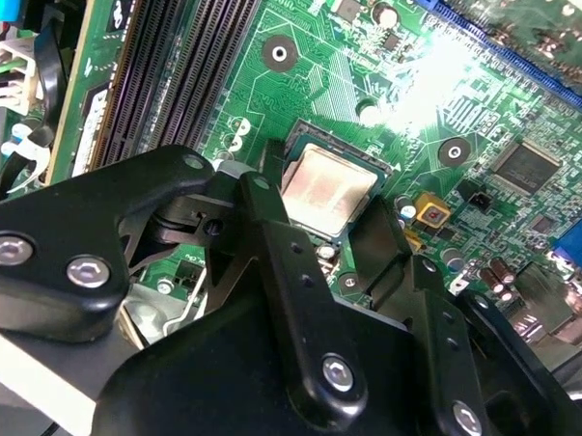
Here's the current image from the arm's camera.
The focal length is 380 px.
The distance from the camera to the point at (395, 306) is 11.1 cm.
Measured from the camera, the point at (178, 228) is 10.7 cm away.
Between the point at (206, 4) and the point at (529, 26), the lens is nearest to the point at (529, 26).
